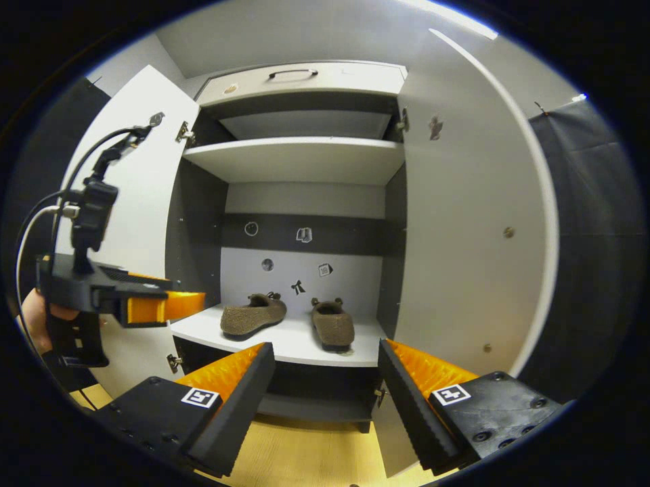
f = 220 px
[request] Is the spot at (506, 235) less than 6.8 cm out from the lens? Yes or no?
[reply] No
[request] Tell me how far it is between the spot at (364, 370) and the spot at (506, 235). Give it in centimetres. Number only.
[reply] 62.4
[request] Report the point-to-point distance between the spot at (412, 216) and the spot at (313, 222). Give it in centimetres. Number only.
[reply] 34.3
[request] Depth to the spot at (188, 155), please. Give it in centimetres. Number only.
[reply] 39.7
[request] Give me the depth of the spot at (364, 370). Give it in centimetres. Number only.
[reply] 55.1
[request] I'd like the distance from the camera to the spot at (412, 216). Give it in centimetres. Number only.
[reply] 33.0
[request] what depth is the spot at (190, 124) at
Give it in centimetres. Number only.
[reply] 37.0
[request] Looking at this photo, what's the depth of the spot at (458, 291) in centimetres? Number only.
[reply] 18.4
